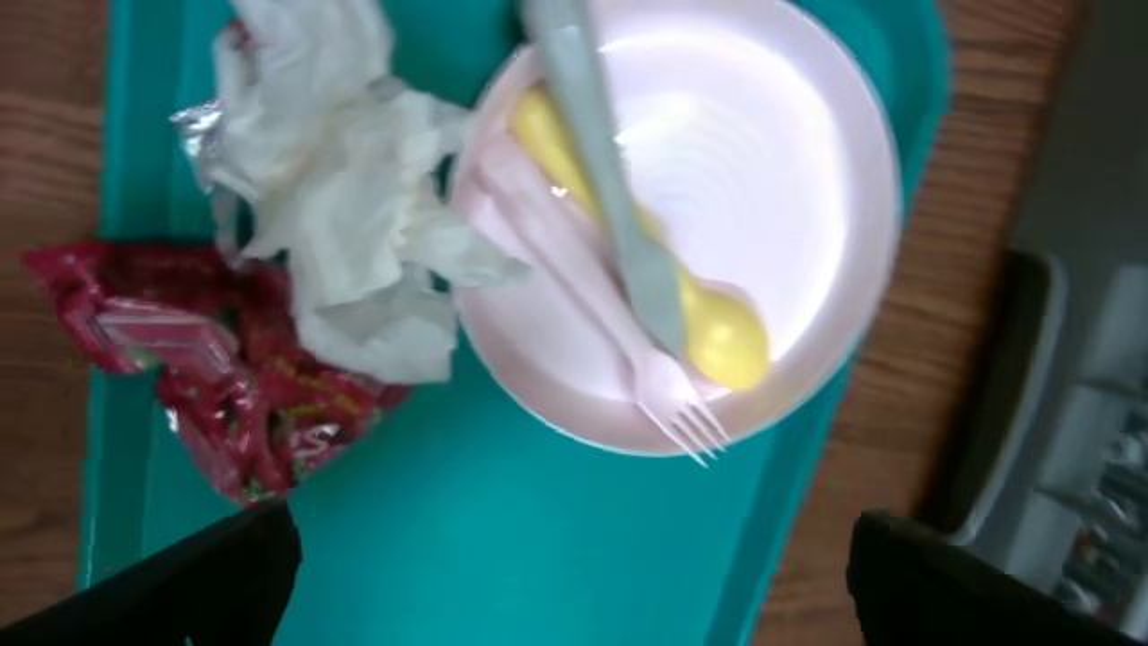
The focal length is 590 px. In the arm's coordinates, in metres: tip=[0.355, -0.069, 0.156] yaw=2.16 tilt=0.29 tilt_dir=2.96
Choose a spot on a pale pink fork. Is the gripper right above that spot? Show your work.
Pale pink fork: at (657, 379)
Spot straight below the gripper: (500, 319)
Offset right in the image ~ 0.067 m
Offset up in the image ~ -0.028 m
Image right, in the arm's axes = (cos(yaw), sin(yaw)) = (cos(2.16), sin(2.16)) = (-0.556, 0.831)
Image up, in the arm's axes = (-sin(yaw), cos(yaw)) = (-0.831, -0.556)
Move = offset right * image right + offset up * image up = 0.067 * (-0.556, 0.831) + (-0.028) * (-0.831, -0.556) = (-0.014, 0.071) m
Goal = tip + move = (0.355, -0.069) + (-0.014, 0.071) = (0.341, 0.002) m
Length of the move = sqrt((-0.014)**2 + 0.071**2) = 0.072 m
Lined up (within 0.02 m)? 0.072 >= 0.02, so no
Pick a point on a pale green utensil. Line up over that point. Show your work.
Pale green utensil: at (610, 198)
Spot straight below the gripper: (500, 319)
Offset right in the image ~ 0.041 m
Offset up in the image ~ 0.048 m
Image right, in the arm's axes = (cos(yaw), sin(yaw)) = (cos(2.16), sin(2.16)) = (-0.556, 0.831)
Image up, in the arm's axes = (-sin(yaw), cos(yaw)) = (-0.831, -0.556)
Move = offset right * image right + offset up * image up = 0.041 * (-0.556, 0.831) + 0.048 * (-0.831, -0.556) = (-0.063, 0.007) m
Goal = tip + move = (0.355, -0.069) + (-0.063, 0.007) = (0.292, -0.062) m
Length of the move = sqrt((-0.063)**2 + 0.007**2) = 0.063 m
Lined up already (within 0.02 m)? 0.063 >= 0.02, so no
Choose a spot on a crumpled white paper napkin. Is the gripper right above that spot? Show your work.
Crumpled white paper napkin: at (341, 198)
Spot straight below the gripper: (500, 319)
Offset right in the image ~ -0.051 m
Offset up in the image ~ 0.048 m
Image right, in the arm's axes = (cos(yaw), sin(yaw)) = (cos(2.16), sin(2.16)) = (-0.556, 0.831)
Image up, in the arm's axes = (-sin(yaw), cos(yaw)) = (-0.831, -0.556)
Move = offset right * image right + offset up * image up = -0.051 * (-0.556, 0.831) + 0.048 * (-0.831, -0.556) = (-0.012, -0.069) m
Goal = tip + move = (0.355, -0.069) + (-0.012, -0.069) = (0.343, -0.138) m
Length of the move = sqrt((-0.012)**2 + (-0.069)**2) = 0.070 m
Lined up (within 0.02 m)? 0.070 >= 0.02, so no
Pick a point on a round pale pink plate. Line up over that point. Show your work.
Round pale pink plate: at (754, 162)
Spot straight below the gripper: (500, 319)
Offset right in the image ~ 0.106 m
Offset up in the image ~ 0.063 m
Image right, in the arm's axes = (cos(yaw), sin(yaw)) = (cos(2.16), sin(2.16)) = (-0.556, 0.831)
Image up, in the arm's axes = (-sin(yaw), cos(yaw)) = (-0.831, -0.556)
Move = offset right * image right + offset up * image up = 0.106 * (-0.556, 0.831) + 0.063 * (-0.831, -0.556) = (-0.111, 0.053) m
Goal = tip + move = (0.355, -0.069) + (-0.111, 0.053) = (0.244, -0.016) m
Length of the move = sqrt((-0.111)**2 + 0.053**2) = 0.123 m
Lined up already (within 0.02 m)? 0.123 >= 0.02, so no
